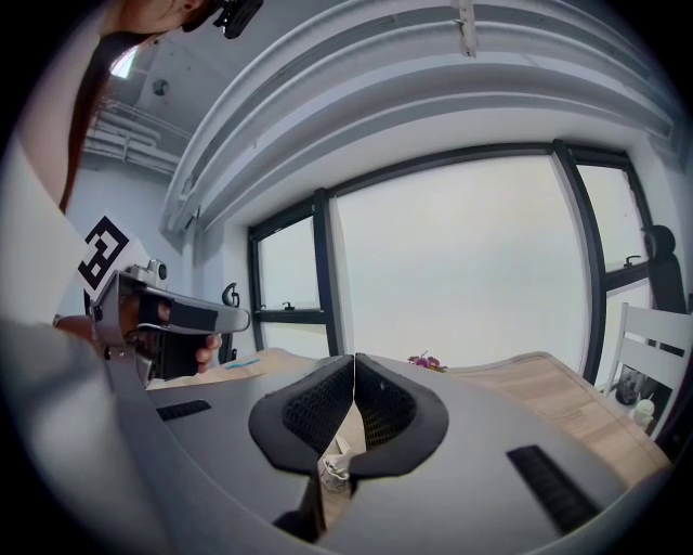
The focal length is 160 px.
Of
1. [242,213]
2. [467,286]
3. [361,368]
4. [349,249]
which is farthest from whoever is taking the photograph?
[242,213]

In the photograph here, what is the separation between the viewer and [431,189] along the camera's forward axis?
842mm

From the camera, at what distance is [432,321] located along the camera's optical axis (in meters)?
0.841

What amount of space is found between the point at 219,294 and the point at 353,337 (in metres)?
1.298

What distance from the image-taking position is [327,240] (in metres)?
1.051

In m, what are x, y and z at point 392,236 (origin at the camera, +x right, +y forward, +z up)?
(0.243, 0.952, 0.234)

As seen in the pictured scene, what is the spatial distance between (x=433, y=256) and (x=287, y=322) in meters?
1.174

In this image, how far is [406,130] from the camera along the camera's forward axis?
610 millimetres

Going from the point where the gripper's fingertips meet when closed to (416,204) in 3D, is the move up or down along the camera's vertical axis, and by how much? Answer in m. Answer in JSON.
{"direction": "up", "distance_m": 0.476}

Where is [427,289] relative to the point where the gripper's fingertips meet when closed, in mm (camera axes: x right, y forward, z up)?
(424, 752, -26)

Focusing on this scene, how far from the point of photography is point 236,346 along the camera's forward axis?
123.2 cm

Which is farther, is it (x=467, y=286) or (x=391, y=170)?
(x=391, y=170)

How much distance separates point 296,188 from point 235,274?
969 mm

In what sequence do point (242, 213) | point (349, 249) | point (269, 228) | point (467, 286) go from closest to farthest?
point (467, 286) → point (349, 249) → point (242, 213) → point (269, 228)

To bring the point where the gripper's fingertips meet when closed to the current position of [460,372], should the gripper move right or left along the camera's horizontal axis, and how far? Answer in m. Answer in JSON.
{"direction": "right", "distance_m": 0.367}

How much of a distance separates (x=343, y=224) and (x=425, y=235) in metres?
0.545

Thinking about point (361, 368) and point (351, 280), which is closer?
point (361, 368)

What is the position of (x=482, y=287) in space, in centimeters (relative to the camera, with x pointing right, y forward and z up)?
(68.4, 72.3, -6.3)

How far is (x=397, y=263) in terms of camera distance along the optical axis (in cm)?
93.8

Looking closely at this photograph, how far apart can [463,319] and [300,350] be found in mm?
1192

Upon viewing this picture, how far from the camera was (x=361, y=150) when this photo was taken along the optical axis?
74.5 centimetres

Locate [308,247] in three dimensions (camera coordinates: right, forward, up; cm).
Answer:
(-33.3, 120.0, 21.2)

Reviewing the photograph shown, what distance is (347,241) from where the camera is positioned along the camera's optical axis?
1.097 m

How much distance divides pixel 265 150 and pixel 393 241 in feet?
3.407

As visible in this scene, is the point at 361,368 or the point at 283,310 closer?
the point at 361,368

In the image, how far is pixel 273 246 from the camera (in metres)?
1.388

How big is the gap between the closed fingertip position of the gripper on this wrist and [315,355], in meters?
1.222
